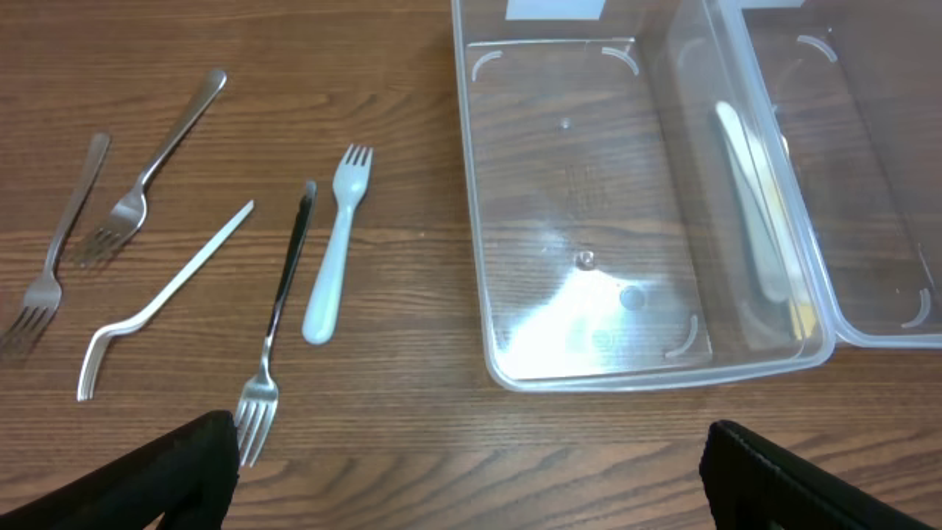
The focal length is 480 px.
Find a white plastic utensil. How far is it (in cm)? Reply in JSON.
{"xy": [351, 177], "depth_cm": 36.2}
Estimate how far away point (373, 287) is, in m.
0.344
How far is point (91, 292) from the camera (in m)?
0.332
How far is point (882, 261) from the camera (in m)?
0.370
